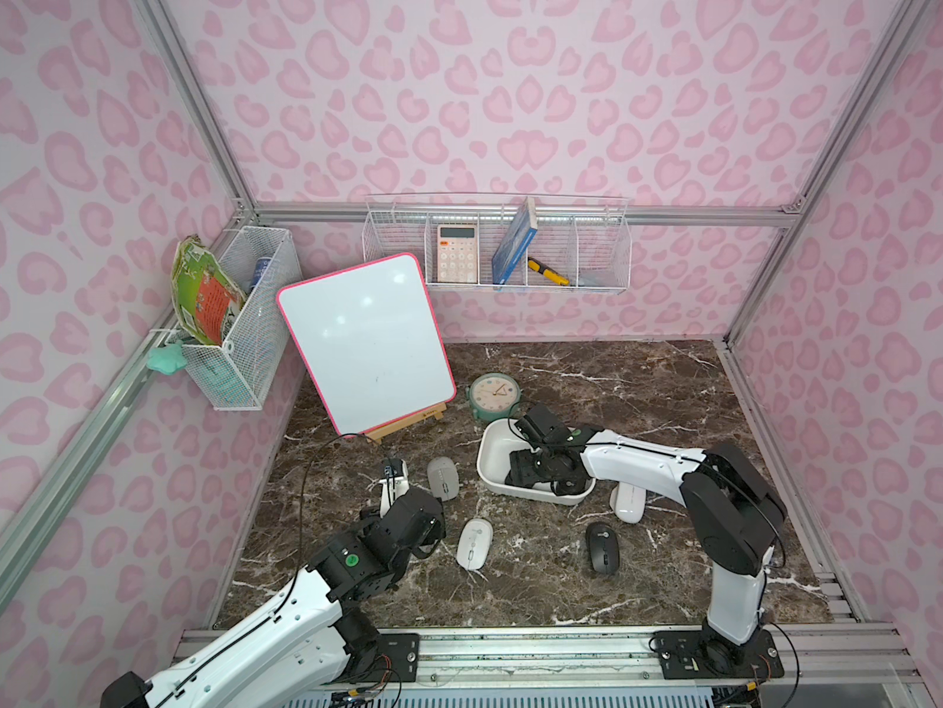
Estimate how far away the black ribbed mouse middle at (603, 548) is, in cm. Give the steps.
Real size ≈ 9.8 cm
Edge pixels: (603, 522), (603, 574)
Size in the image = 574 - 522 = 52 px
Focal length ≈ 440 px
Distance = focal length · real size / size in the image = 440 · 9.8 / 52 = 82.9 cm
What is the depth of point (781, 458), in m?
1.04
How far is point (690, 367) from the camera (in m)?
1.17
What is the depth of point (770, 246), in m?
1.05
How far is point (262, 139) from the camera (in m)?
0.86
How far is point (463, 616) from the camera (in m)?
0.80
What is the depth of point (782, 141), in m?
0.87
